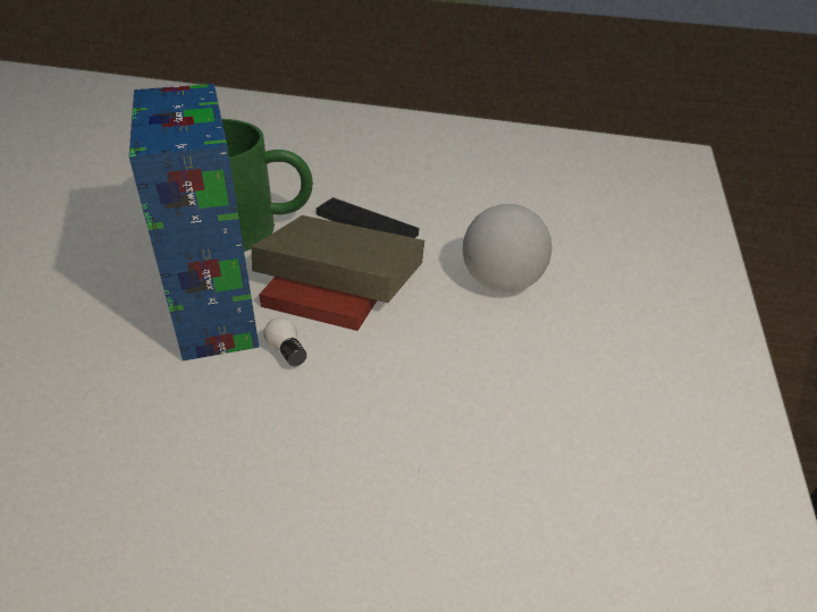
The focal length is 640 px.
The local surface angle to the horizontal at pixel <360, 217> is 1 degree.
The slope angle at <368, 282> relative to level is 79 degrees.
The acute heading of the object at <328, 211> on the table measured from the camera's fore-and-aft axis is 58 degrees.
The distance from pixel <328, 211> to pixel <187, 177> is 8.9 in.
